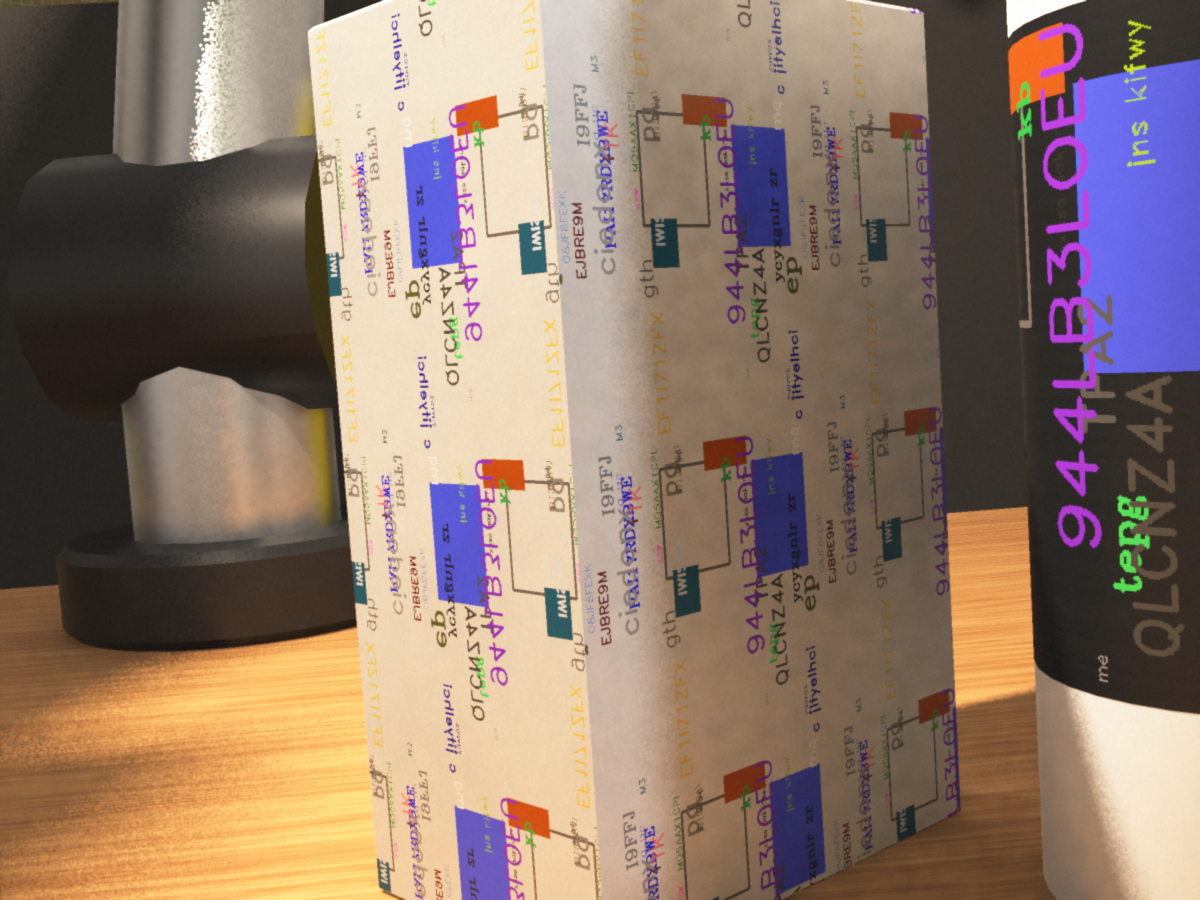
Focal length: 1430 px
Measure how far point (707,333) and the box at (639,440) are from each other. -> Roughly 2.4 cm.
Tell me the distance between the camera and point (719,837). -> Roughly 24.5 cm.
distance camera point (63,826) -> Roughly 32.6 cm.
From the camera's point of view, which is nearer: point (289,228) or point (707,333)? -> Point (707,333).
Are the camera and point (957,328) less than 70 cm apart? True or false? -> False.
